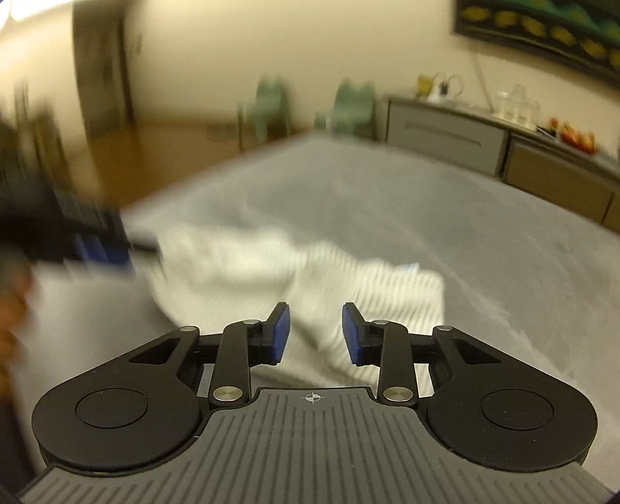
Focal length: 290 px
[request] Looking at this photo, what's the depth of the spot at pixel x=169, y=106?
[reply] 3.07 m.
[request] At what distance from the camera does the spot at pixel x=551, y=331 appear?
[reply] 0.18 m.
[request] How long would a straight line from the spot at pixel x=179, y=180 to the spot at pixel x=551, y=331 be?
[reply] 1.88 m.
